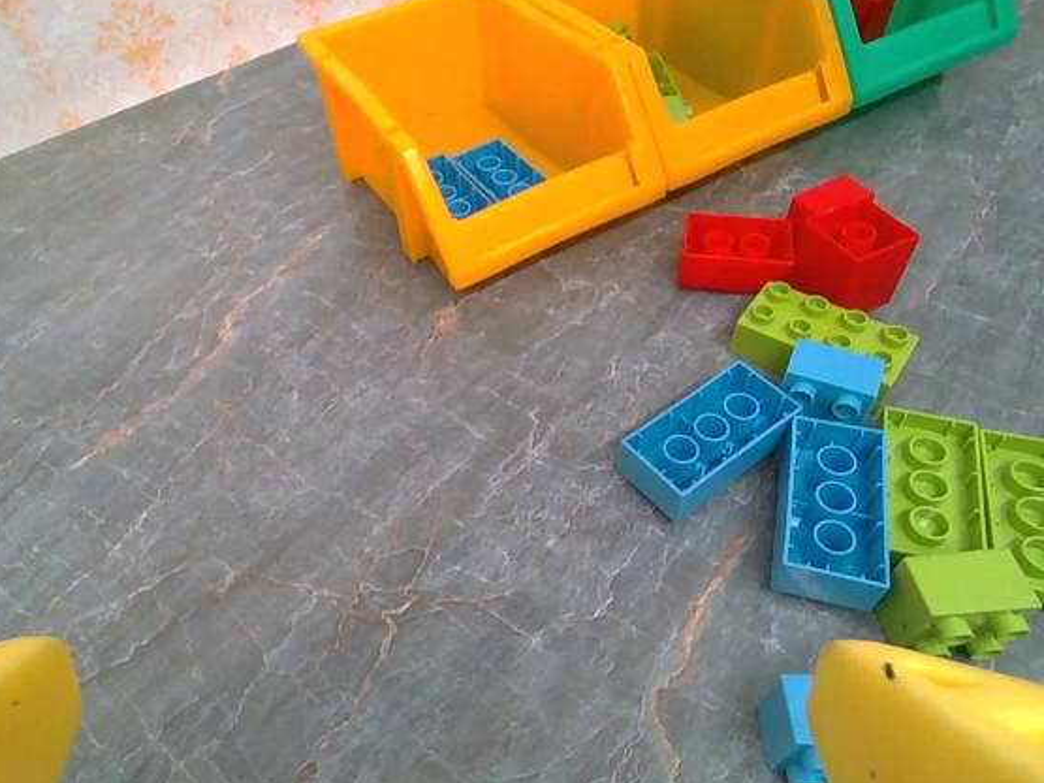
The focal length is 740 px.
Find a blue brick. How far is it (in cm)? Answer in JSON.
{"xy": [728, 426], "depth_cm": 27.7}
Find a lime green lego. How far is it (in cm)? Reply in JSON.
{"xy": [971, 601], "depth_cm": 21.8}
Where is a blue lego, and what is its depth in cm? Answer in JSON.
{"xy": [790, 751], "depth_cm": 20.5}
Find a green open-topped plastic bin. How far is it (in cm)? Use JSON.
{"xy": [954, 12], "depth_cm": 40.4}
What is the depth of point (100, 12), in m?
0.525
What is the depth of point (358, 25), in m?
0.408
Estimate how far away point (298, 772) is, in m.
0.240
